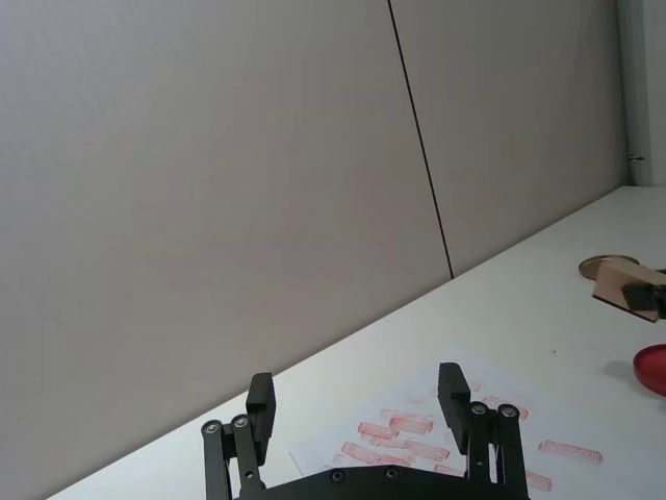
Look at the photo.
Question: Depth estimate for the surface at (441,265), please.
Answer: Looks like 580 millimetres.

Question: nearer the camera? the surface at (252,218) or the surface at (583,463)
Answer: The surface at (583,463), it seems.

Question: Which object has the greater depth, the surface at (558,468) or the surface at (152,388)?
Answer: My answer is the surface at (152,388).

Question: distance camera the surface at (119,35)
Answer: It's 367 millimetres away.

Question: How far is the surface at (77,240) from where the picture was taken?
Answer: Somewhere near 372 millimetres.

